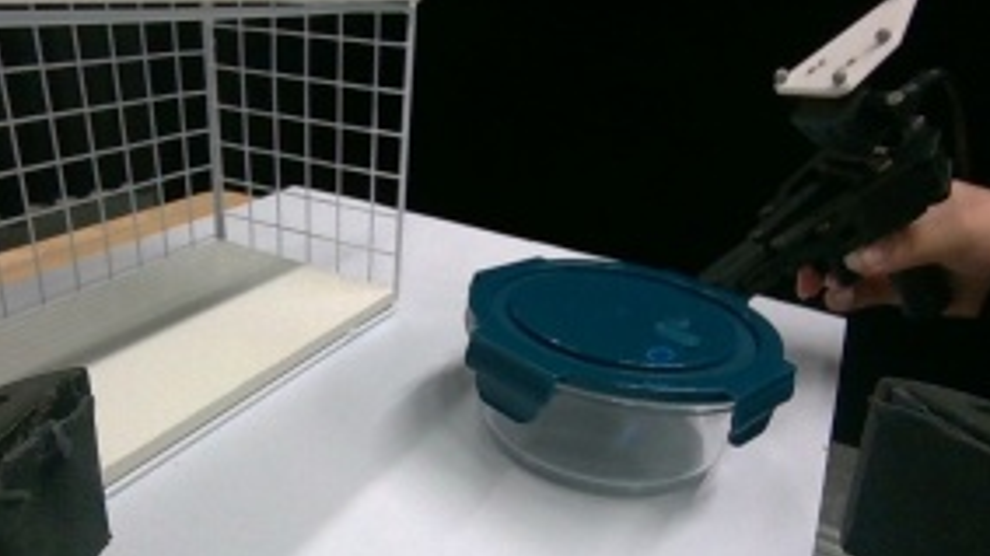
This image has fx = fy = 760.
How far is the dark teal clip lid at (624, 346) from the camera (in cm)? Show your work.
Actual span ≈ 14.4 cm
Edges: (470, 332), (787, 362)
Apparent span = √((787 − 470)² + (362 − 332)²) = 318 px
Distance from the camera = focal length × actual span ÷ apparent span = 760 × 14.4 ÷ 318 = 34.4 cm
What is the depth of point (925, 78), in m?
0.357
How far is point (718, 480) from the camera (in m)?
0.367
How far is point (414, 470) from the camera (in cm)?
35.9
